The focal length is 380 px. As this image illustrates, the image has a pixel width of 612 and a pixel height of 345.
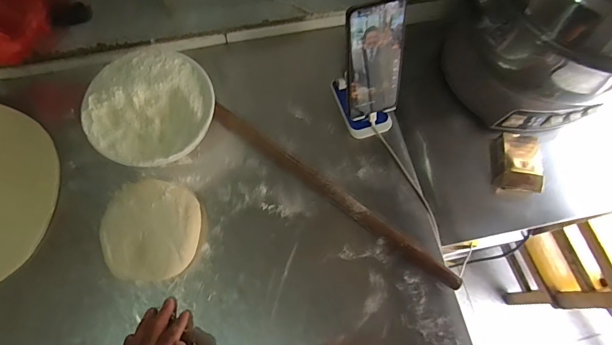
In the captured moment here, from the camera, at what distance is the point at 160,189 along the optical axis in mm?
524

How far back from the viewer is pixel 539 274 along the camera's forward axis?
1108 millimetres

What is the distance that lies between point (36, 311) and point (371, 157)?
1.690 feet

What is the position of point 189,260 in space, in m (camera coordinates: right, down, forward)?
(-0.160, 0.120, 0.526)

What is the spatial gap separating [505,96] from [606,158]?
1739mm

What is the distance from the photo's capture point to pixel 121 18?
0.623 m

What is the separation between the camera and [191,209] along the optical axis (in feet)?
1.708

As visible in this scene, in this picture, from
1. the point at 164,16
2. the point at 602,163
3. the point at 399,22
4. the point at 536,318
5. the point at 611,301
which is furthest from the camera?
the point at 602,163

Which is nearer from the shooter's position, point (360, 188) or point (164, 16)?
point (360, 188)

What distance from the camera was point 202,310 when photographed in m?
0.518

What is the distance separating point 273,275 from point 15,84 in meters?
0.522

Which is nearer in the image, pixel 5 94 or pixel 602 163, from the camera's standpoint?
pixel 5 94

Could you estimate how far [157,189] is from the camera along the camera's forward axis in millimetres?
522

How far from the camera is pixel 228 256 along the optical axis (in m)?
0.540

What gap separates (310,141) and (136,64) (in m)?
0.274

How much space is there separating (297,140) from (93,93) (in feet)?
0.973

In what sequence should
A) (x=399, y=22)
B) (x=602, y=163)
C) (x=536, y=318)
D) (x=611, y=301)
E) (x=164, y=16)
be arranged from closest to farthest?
(x=399, y=22), (x=164, y=16), (x=611, y=301), (x=536, y=318), (x=602, y=163)

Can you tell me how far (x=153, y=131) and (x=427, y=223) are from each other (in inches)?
15.99

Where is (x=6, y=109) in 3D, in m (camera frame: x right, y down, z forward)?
(-0.481, -0.101, 0.598)

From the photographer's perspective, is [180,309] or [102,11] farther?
[102,11]

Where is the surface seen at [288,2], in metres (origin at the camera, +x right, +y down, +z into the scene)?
(-0.030, -0.289, 0.643)

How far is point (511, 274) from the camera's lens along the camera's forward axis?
1.241 metres

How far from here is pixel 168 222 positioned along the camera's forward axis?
1.658 feet
